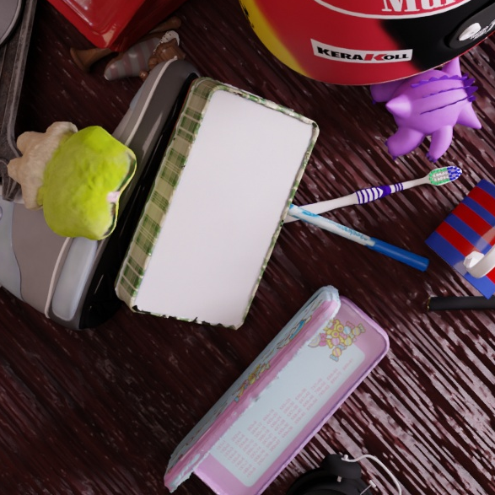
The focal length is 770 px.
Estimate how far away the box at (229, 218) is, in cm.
66.9
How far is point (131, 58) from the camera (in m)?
0.690
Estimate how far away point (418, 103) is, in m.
0.664
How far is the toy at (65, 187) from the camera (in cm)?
62.6
